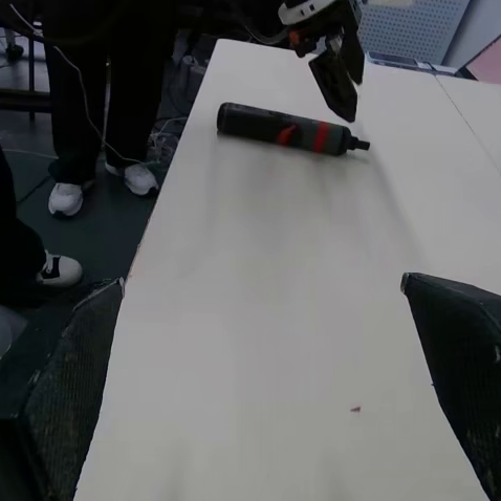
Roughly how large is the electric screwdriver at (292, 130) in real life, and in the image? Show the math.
True span: about 16.8 cm
Endpoints: (219, 116), (369, 146)
Span in the image = sqrt((369 - 219)^2 + (146 - 116)^2) = 153 px
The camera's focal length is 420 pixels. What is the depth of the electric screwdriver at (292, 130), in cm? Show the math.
Distance = focal length * true span / span in the image = 420 * 16.8 / 153 = 46.1 cm
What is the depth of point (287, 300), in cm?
30.2
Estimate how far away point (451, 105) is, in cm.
58.9
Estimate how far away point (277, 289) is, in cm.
30.7
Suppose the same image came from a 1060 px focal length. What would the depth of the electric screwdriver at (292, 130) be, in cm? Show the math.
Distance = focal length * true span / span in the image = 1060 * 16.8 / 153 = 116.4 cm
